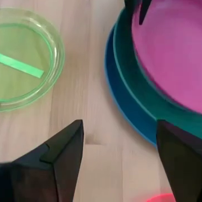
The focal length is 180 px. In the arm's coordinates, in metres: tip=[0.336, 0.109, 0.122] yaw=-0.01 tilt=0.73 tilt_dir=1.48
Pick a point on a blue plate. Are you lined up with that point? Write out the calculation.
Blue plate: at (124, 115)
Spot straight below the gripper: (103, 152)
Error right in the image ≈ 0.026 m
Error up in the image ≈ 0.044 m
Image right, in the arm's axes = (cos(yaw), sin(yaw)) = (cos(-0.01), sin(-0.01)) = (1.000, -0.010)
Image up, in the arm's axes = (-sin(yaw), cos(yaw)) = (0.010, 1.000)
Move = error right · image right + error up · image up = 0.026 · (1.000, -0.010) + 0.044 · (0.010, 1.000) = (0.026, 0.044) m
Goal = tip + move = (0.336, 0.109) + (0.026, 0.044) = (0.362, 0.153) m
Length of the move = √(0.026² + 0.044²) = 0.051 m
Lined up (within 0.02 m)? 0.051 ≥ 0.02, so no
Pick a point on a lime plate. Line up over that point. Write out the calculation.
Lime plate: at (1, 59)
Spot straight below the gripper: (103, 152)
Error right in the image ≈ -0.142 m
Error up in the image ≈ 0.122 m
Image right, in the arm's axes = (cos(yaw), sin(yaw)) = (cos(-0.01), sin(-0.01)) = (1.000, -0.010)
Image up, in the arm's axes = (-sin(yaw), cos(yaw)) = (0.010, 1.000)
Move = error right · image right + error up · image up = -0.142 · (1.000, -0.010) + 0.122 · (0.010, 1.000) = (-0.141, 0.123) m
Goal = tip + move = (0.336, 0.109) + (-0.141, 0.123) = (0.195, 0.232) m
Length of the move = √((-0.141)² + 0.123²) = 0.187 m
Lined up before moving (within 0.02 m)? 0.187 ≥ 0.02, so no
